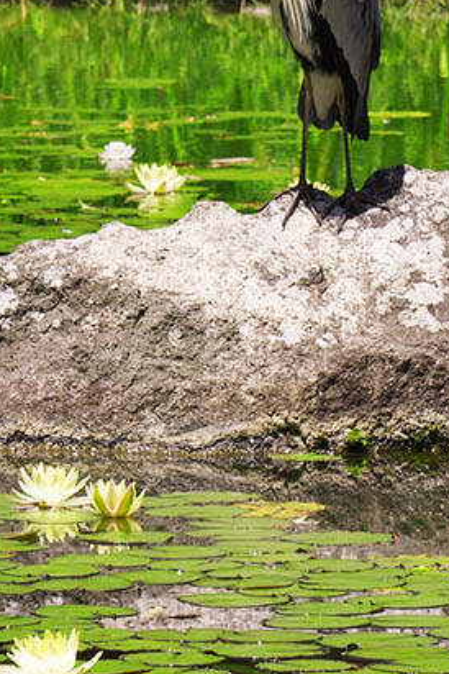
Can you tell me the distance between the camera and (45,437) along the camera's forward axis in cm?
939

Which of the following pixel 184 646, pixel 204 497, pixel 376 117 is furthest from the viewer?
pixel 376 117

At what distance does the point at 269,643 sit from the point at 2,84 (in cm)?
1294

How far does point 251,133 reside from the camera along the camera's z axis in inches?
661

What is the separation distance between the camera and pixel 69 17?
79.9 feet

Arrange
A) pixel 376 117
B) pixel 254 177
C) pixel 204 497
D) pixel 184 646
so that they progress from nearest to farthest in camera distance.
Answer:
pixel 184 646, pixel 204 497, pixel 254 177, pixel 376 117

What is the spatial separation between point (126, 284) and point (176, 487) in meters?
0.95

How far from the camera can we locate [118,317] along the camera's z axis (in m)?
9.49

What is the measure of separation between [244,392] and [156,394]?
0.17 meters

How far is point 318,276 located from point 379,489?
36.8 inches

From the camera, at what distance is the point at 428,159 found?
15.2 meters

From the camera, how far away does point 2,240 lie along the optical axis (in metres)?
12.6

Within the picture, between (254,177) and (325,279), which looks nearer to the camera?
(325,279)

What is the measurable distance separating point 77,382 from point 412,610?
264 cm

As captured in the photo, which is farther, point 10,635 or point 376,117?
point 376,117

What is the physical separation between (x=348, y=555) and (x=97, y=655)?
1273 mm

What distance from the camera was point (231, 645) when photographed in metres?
6.57

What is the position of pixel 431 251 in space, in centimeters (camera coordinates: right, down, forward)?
(39, -16, 969)

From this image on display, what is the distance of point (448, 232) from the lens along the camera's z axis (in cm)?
976

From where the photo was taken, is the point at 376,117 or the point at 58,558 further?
the point at 376,117

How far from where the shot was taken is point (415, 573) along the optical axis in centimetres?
738

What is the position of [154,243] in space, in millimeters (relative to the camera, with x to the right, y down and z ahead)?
(-132, -177, 9745)

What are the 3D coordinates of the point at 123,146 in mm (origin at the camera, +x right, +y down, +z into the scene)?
(-296, -559, 15164)
